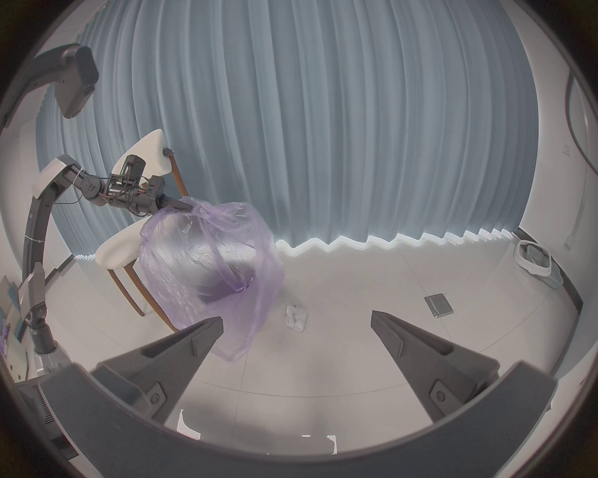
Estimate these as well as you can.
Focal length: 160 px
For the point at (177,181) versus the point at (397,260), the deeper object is the point at (397,260).
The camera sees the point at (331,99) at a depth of 22.0 inches.
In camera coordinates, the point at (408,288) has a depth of 26.7 inches.
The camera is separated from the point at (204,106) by 22.9 inches.
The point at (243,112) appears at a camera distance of 24.0 inches.
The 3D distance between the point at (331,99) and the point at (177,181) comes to 30.5 inches.
